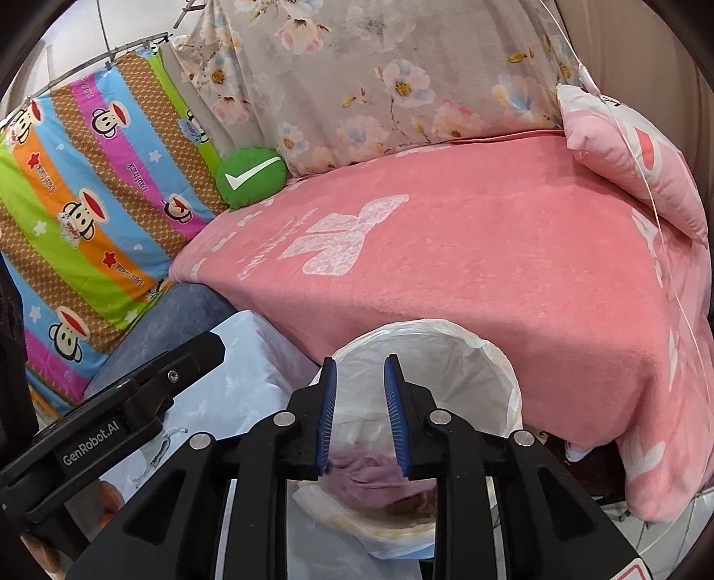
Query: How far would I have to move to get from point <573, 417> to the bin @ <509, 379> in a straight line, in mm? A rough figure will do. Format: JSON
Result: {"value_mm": 159}
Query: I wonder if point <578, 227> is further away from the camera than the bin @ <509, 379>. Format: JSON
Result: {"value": true}
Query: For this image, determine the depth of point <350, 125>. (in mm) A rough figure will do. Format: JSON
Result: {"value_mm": 858}
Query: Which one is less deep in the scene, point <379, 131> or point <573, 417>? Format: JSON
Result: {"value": "point <573, 417>"}
